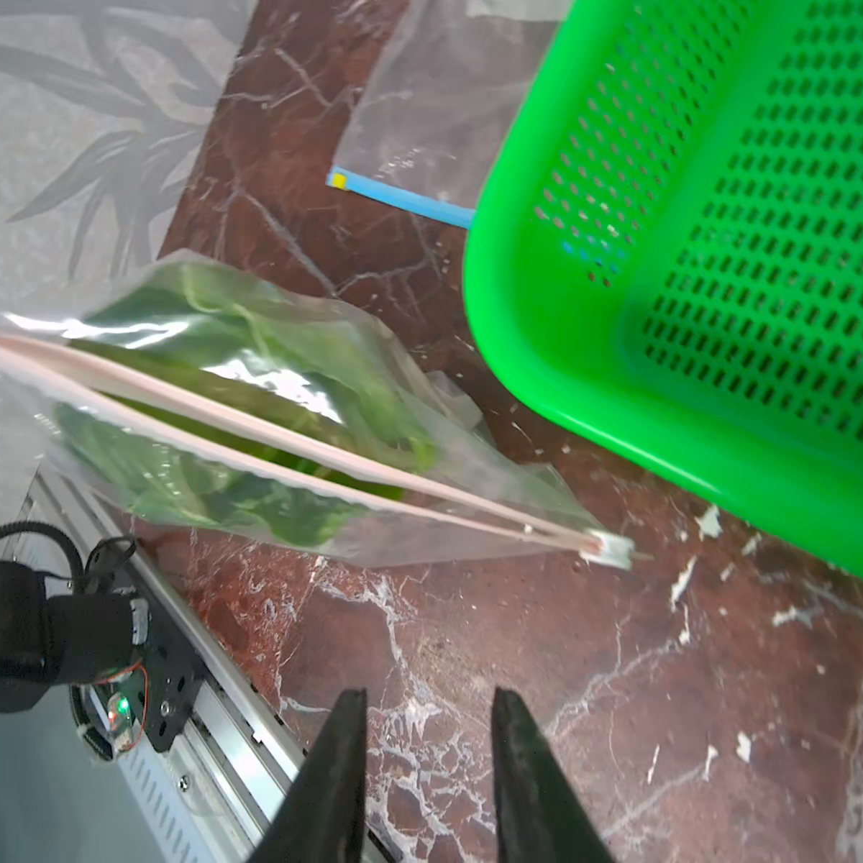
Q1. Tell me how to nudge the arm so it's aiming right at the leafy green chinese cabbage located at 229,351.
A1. Left 66 millimetres / up 39 millimetres.

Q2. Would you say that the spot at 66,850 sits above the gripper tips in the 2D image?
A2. No.

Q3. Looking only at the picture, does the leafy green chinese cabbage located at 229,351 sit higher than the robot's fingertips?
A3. Yes.

